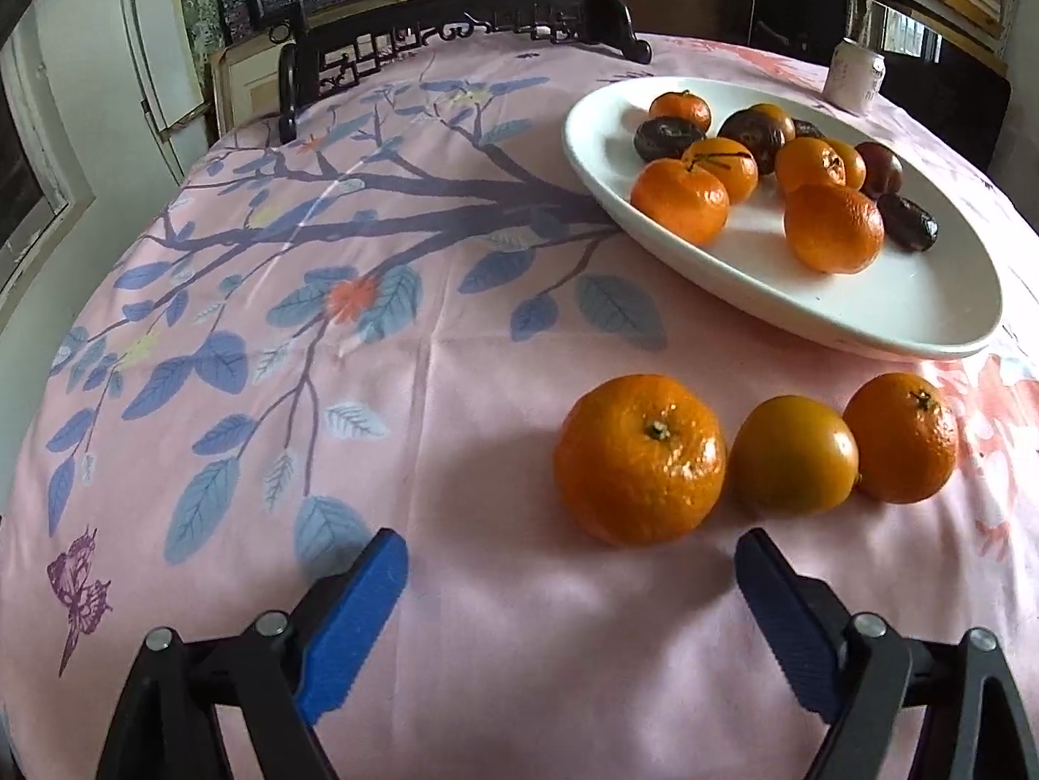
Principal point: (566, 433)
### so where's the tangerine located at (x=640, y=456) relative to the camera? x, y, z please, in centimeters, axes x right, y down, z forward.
1.6, 1.1, 10.0

